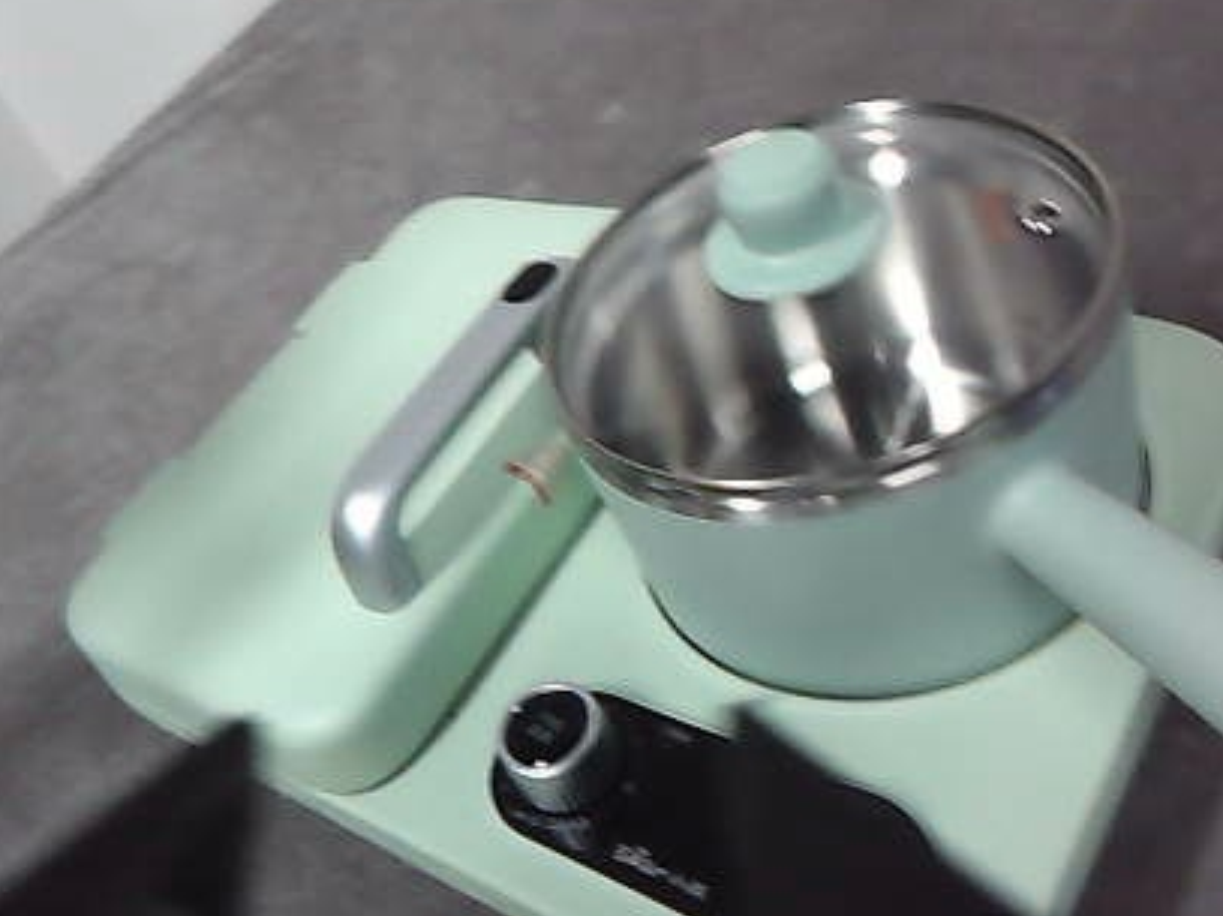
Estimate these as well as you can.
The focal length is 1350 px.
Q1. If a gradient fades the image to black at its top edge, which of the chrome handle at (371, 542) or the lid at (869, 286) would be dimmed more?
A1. the lid

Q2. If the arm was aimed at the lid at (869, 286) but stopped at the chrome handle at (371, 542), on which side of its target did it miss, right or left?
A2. left

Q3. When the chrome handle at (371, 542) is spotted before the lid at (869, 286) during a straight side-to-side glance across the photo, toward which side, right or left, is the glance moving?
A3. right

